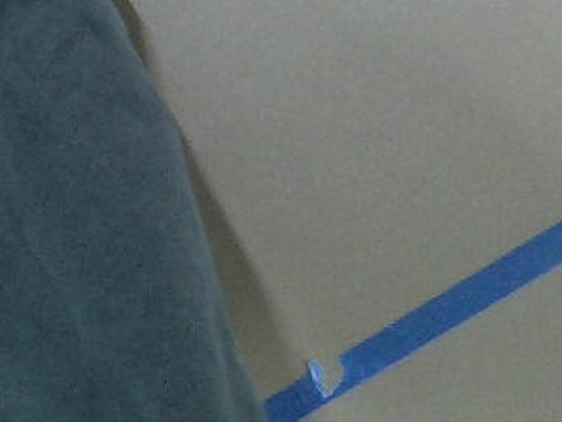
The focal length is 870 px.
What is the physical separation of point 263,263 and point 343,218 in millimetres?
28

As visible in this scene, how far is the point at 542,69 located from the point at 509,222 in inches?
1.80

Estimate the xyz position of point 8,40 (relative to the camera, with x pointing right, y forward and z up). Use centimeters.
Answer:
(-7.9, 24.7, 5.0)

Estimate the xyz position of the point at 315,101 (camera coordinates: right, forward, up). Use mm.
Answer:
(10, 272, 34)

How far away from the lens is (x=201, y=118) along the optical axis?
0.28m

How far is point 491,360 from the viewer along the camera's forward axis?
0.848 ft

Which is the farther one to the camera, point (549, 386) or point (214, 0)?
point (214, 0)

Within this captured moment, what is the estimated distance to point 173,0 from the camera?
282mm

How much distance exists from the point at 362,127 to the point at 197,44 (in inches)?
2.36

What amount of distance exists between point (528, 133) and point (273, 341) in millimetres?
97

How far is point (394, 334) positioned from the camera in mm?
263

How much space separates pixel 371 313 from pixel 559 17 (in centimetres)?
10.2

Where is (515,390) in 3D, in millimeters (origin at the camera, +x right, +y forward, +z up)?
(65, 257, -49)

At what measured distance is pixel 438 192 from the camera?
0.26m

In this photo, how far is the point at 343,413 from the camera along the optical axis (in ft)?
0.87

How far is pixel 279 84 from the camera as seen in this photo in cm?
27.4

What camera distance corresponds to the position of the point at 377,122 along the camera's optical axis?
26.8cm

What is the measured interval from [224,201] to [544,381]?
0.343ft

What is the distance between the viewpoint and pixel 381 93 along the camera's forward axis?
0.881 feet
